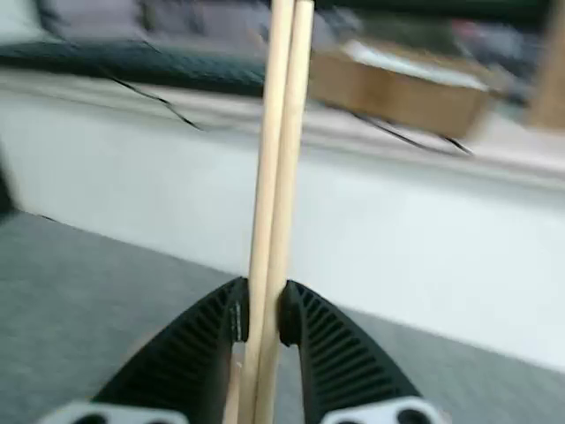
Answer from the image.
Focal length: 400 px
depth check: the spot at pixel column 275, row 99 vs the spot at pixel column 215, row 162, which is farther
spot at pixel column 215, row 162

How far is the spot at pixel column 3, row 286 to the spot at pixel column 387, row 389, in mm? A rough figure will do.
631

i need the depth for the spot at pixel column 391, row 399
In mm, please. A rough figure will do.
81

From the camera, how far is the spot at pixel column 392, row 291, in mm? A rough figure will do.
519

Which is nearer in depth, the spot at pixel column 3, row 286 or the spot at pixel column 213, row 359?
spot at pixel column 213, row 359

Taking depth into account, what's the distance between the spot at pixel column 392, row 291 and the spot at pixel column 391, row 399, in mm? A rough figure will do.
455

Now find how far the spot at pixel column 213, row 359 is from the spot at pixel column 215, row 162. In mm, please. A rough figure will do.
445

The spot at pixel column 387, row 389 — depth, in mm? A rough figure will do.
84

